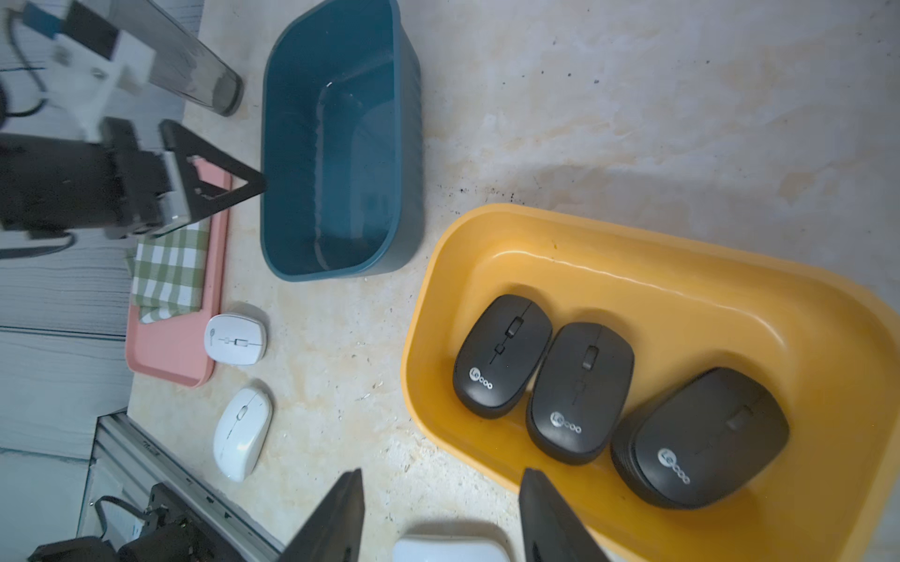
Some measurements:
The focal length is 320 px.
| the yellow plastic box seen at (704,305) L-R distance from jaws | 17 cm to the right |
| the matte black mouse seen at (504,344) forward separation from the gripper tips along the tool axis | 14 cm |
| the blue bin seen at (342,221) fingertip range | 30 cm |
| fingertips to the yellow plastic box seen at (704,305) along approach axis | 12 cm |
